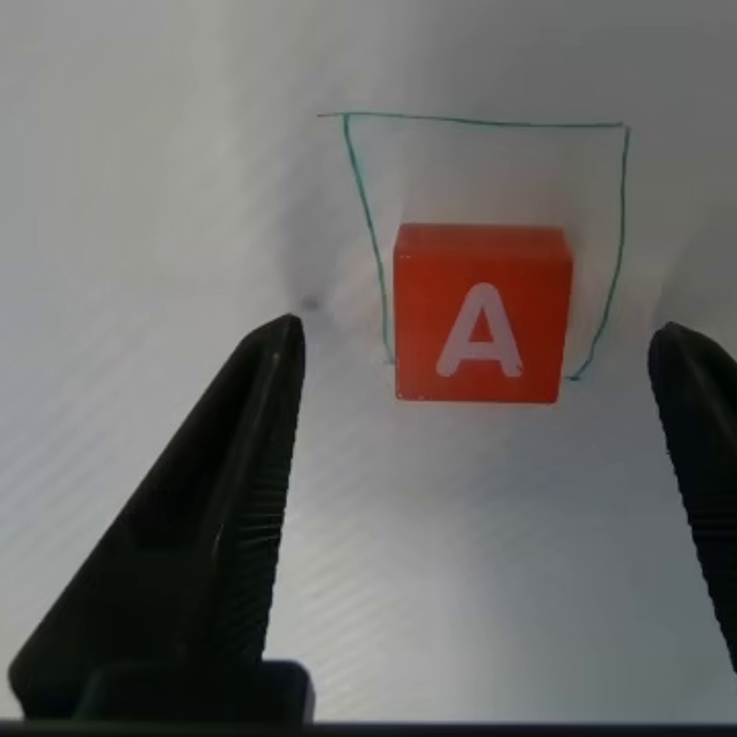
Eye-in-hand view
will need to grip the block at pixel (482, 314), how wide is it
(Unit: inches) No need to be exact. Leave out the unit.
1
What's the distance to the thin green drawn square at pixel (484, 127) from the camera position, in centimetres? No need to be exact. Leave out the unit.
11
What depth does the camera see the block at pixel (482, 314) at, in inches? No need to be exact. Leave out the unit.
4
